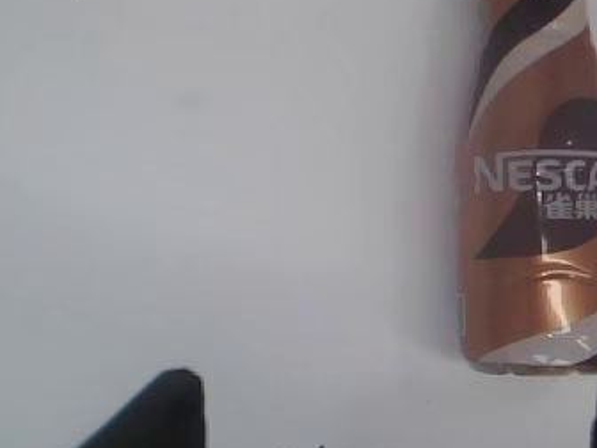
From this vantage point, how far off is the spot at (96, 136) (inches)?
roughly 12.1 inches

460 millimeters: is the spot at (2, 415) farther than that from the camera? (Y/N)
N

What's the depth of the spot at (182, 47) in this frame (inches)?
roughly 12.3 inches

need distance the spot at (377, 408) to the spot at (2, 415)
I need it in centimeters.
roughly 12.5 centimeters

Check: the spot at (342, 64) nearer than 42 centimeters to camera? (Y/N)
Y

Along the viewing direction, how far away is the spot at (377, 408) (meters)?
roughly 0.310 meters

